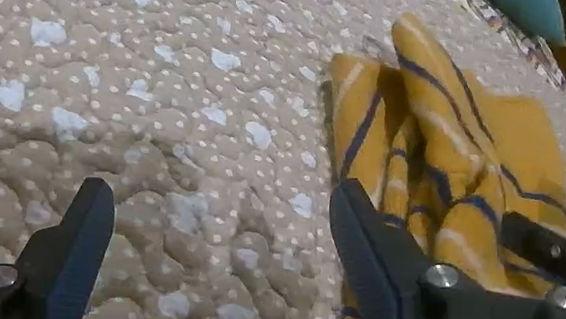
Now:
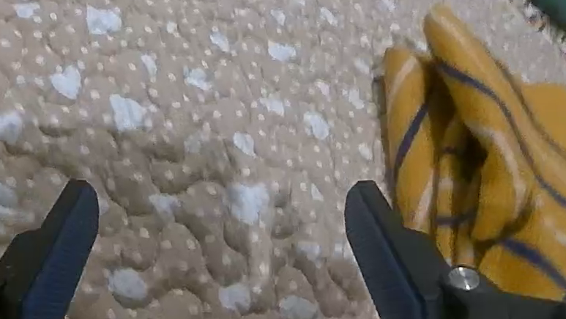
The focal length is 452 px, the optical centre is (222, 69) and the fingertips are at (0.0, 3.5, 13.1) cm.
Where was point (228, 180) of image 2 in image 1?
[167, 190]
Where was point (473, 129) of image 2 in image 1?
[428, 130]
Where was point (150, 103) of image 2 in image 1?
[91, 115]
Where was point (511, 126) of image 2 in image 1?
[466, 128]
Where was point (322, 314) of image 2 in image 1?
out of view
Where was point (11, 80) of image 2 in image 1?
out of view
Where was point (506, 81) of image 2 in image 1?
[460, 82]
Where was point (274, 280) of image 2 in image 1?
[213, 288]
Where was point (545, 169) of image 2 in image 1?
[500, 169]
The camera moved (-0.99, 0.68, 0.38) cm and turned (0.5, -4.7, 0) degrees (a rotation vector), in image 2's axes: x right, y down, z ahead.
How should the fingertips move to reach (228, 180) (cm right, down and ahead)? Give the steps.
Same point in image 1: (167, 190)
Lens distortion: small
Corrected for the turn = (167, 190) rotated by (-0.5, 4.7, 0) degrees = (204, 193)
Parallax in x = 204 − 228 = -24 px
Pixels from centre = 204 − 222 = -18 px
Depth = (focal length × move right − pixels from centre × move ahead) ÷ parallax = (452 × (-0.99) − (-18) × 0.38) ÷ (-24) = (-447.48 − (-6.84)) ÷ (-24) = -440.64 ÷ (-24) = 18.4 cm
Right of the camera = (x − centre x) × depth ÷ focal length = (228 − 222) × 18.4 ÷ 452 = 0.2 cm
Down from the camera = (y − centre y) × depth ÷ focal length = (180 − 69) × 18.4 ÷ 452 = 4.5 cm
Offset = (right, down, depth) − fingertips = (0.2, 4.5, 18.4) − (0.0, 3.5, 13.1) = (0.2, 1.0, 5.3) cm
Is that point where the fingertips would close? no
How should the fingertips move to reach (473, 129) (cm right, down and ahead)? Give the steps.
Same point in image 1: (428, 130)
Lens distortion: too large to triangulate
Depth by eye ≈ 18.5 cm
Right of the camera ≈ 11.7 cm
Down from the camera ≈ 2.8 cm
Offset = (right, down, depth) − fingertips = (11.7, 2.8, 18.5) − (0.0, 3.5, 13.1) = (11.7, -0.7, 5.4) cm
Is that point where the fingertips would close? no
